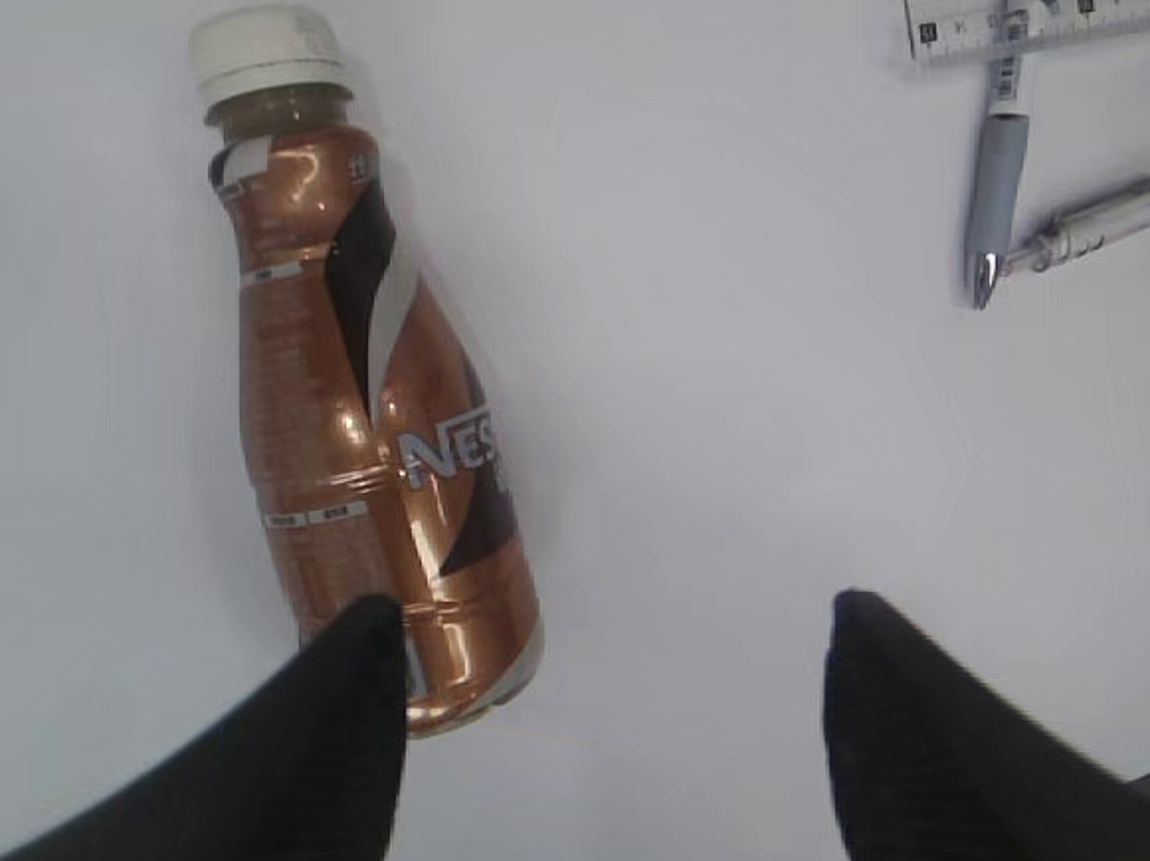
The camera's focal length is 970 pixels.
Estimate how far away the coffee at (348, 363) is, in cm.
21.0
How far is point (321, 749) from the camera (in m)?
0.089
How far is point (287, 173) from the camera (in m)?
0.209
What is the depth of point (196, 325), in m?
0.251
